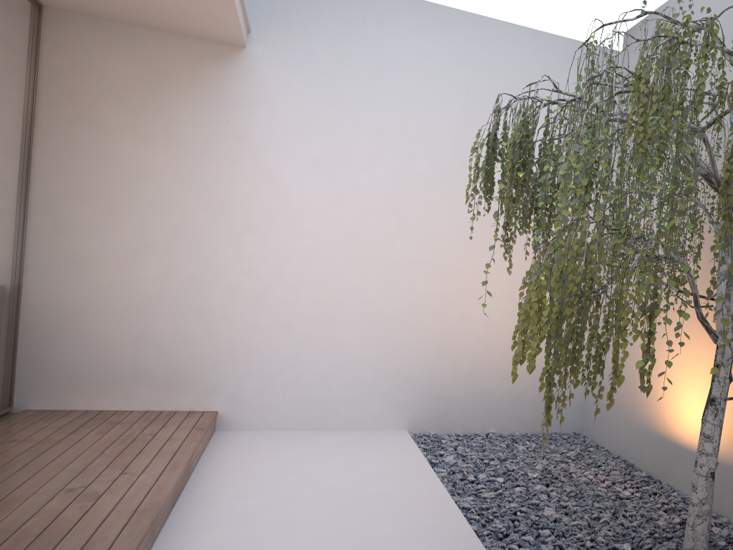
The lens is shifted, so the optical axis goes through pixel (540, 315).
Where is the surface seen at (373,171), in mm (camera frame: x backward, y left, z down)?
(-4386, 1205, -1050)

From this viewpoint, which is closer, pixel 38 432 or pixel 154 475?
pixel 154 475

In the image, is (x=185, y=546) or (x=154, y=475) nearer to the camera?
(x=185, y=546)

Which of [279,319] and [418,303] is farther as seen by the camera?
[418,303]

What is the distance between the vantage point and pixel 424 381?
4637mm

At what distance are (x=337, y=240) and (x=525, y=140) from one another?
2.30m

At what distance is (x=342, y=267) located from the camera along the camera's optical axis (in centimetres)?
436

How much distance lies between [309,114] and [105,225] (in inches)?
57.5

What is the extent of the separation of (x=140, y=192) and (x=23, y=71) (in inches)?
33.5

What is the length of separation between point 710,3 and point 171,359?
4227 millimetres

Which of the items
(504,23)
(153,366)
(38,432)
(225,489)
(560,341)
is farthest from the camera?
(504,23)

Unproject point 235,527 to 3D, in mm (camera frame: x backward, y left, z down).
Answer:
(-2641, 1299, 928)

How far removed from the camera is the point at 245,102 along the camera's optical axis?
4.06 m

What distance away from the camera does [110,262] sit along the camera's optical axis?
3847mm

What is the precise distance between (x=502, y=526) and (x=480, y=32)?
3602 millimetres

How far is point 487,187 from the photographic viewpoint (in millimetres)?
2709

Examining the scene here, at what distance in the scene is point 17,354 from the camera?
371 cm

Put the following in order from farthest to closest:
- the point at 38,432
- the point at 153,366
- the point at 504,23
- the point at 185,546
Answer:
the point at 504,23, the point at 153,366, the point at 38,432, the point at 185,546

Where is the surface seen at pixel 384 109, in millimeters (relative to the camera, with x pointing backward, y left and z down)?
(-4384, 1130, -1503)

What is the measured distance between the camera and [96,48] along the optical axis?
3734mm

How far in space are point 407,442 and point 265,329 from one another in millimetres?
1281

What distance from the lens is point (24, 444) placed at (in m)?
3.08

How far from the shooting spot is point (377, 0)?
431 cm
